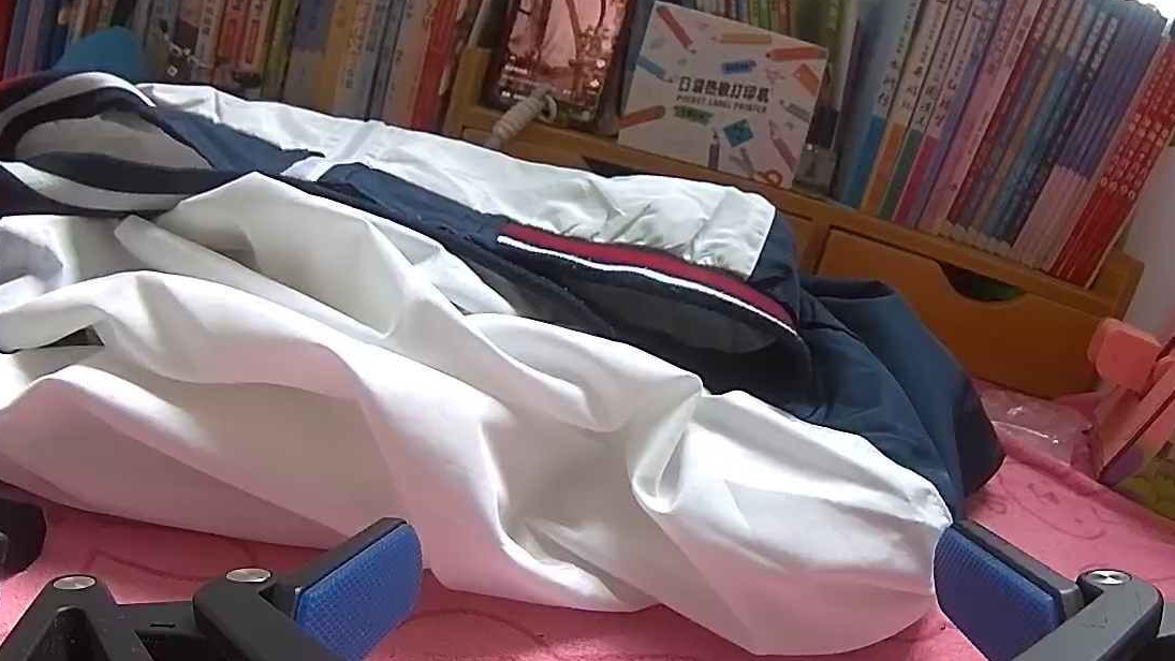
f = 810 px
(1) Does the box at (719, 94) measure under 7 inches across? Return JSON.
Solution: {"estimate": true}
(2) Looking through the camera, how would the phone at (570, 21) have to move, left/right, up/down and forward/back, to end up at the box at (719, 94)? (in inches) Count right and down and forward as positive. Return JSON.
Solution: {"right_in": 3.8, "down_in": 2.2, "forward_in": -0.6}
